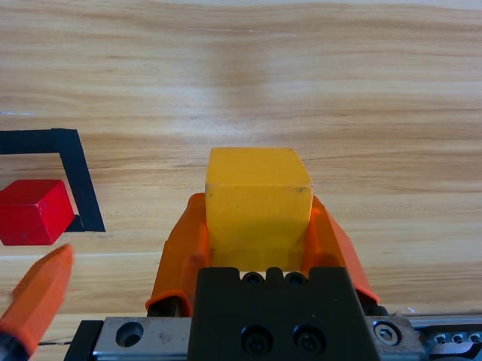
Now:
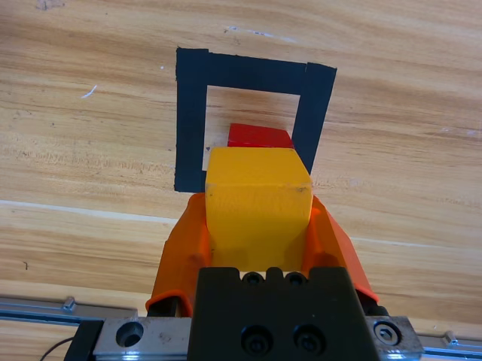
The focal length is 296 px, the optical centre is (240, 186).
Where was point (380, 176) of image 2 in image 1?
[157, 204]
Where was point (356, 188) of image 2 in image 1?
[142, 215]
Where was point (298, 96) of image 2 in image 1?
[57, 153]
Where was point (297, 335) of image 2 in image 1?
on the gripper
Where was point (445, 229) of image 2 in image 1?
hidden
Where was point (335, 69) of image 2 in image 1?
[76, 130]
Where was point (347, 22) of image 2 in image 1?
[67, 95]
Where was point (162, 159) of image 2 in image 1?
out of view
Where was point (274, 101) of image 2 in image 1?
[41, 159]
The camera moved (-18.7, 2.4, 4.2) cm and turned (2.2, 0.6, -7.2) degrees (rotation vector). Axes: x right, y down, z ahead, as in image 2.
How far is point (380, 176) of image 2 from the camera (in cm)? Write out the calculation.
Same point in image 1: (157, 204)
Lens distortion: small
Without the rotation = (157, 204) rotated by (-2.2, -0.6, 7.2) degrees = (151, 205)
Parallax in x = 151 - 380 = -229 px
Pixels from centre = 151 - 240 = -89 px
Depth = (focal length × move right - pixels from centre × move ahead) / parallax = (296 × (-18.7) - (-89) × 4.2) / (-229) = (-5535.2 - (-373.8)) / (-229) = -5161.4 / (-229) = 22.5 cm
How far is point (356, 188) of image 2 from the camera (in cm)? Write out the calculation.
Same point in image 1: (142, 215)
Lens distortion: small
Without the rotation = (142, 215) rotated by (-2.2, -0.6, 7.2) degrees = (135, 214)
Parallax in x = 135 - 356 = -221 px
Pixels from centre = 135 - 240 = -105 px
Depth = (focal length × move right - pixels from centre × move ahead) / parallax = (296 × (-18.7) - (-105) × 4.2) / (-221) = (-5535.2 - (-441)) / (-221) = -5094.2 / (-221) = 23.1 cm
